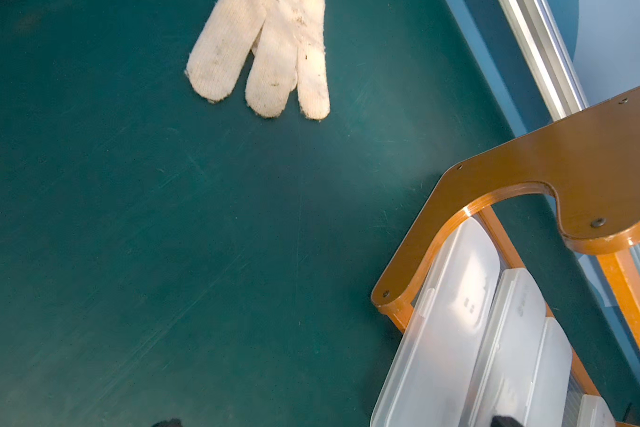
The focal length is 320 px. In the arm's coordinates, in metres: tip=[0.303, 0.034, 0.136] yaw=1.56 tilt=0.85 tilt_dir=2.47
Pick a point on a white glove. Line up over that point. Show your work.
White glove: pixel (272, 36)
Going straight down, the gripper lands at: (222, 362)
Gap right in the image: about 0.018 m
Gap up in the image: about 0.210 m
Image right, in the arm's axes = (cos(yaw), sin(yaw)) = (cos(1.56), sin(1.56)) = (0.011, 1.000)
Image up, in the arm's axes = (-sin(yaw), cos(yaw)) = (-1.000, 0.011)
Move = gap right * image right + gap up * image up = 0.018 * (0.011, 1.000) + 0.210 * (-1.000, 0.011) = (-0.210, 0.020) m
Target = tip + move = (0.303, 0.034) + (-0.210, 0.020) = (0.093, 0.054) m
Distance to move = sqrt((-0.210)^2 + 0.020^2) = 0.211 m
Lined up before the move (within 0.02 m)? 0.211 >= 0.02, so no
